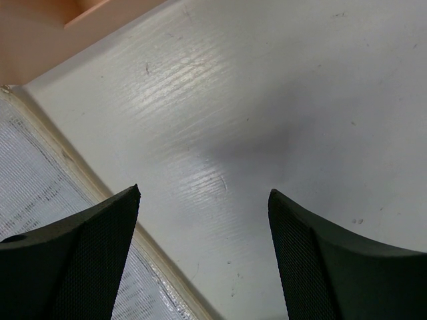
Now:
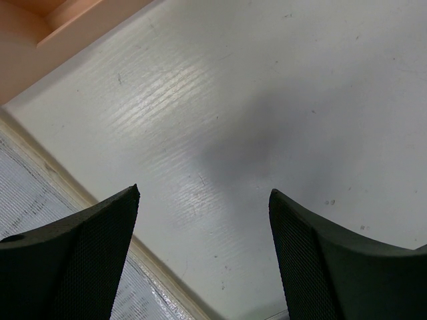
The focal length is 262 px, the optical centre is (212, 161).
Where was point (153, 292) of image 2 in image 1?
[161, 291]
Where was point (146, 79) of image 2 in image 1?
[176, 71]
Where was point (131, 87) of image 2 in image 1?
[159, 78]
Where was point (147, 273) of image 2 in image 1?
[156, 272]
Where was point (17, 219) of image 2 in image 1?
[30, 203]
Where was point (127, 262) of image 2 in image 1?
[137, 258]
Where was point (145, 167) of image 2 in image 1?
[165, 164]
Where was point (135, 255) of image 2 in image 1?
[147, 252]
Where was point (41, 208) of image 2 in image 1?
[54, 195]
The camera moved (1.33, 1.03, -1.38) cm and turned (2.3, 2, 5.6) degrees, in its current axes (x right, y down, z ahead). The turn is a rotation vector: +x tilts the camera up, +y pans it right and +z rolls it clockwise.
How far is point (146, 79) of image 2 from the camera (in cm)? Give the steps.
In image 1: (176, 71)
Lens distortion: small
Corrected for the turn = (176, 71) rotated by (-2.3, -2, -5.6) degrees = (159, 86)
Parallax in x = 159 - 146 = 13 px
Pixels from centre = 159 - 212 = -53 px
Depth = (focal length * move right - pixels from centre * move ahead) / parallax = (262 * 1.33 - (-53) * (-1.38)) / 13 = (348.46 - 73.14) / 13 = 275.32 / 13 = 21.2 cm
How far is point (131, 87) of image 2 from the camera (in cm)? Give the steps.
In image 1: (159, 78)
Lens distortion: small
Corrected for the turn = (159, 78) rotated by (-2.3, -2, -5.6) degrees = (143, 95)
Parallax in x = 143 - 131 = 12 px
Pixels from centre = 143 - 212 = -69 px
Depth = (focal length * move right - pixels from centre * move ahead) / parallax = (262 * 1.33 - (-69) * (-1.38)) / 12 = (348.46 - 95.22) / 12 = 253.24 / 12 = 21.1 cm
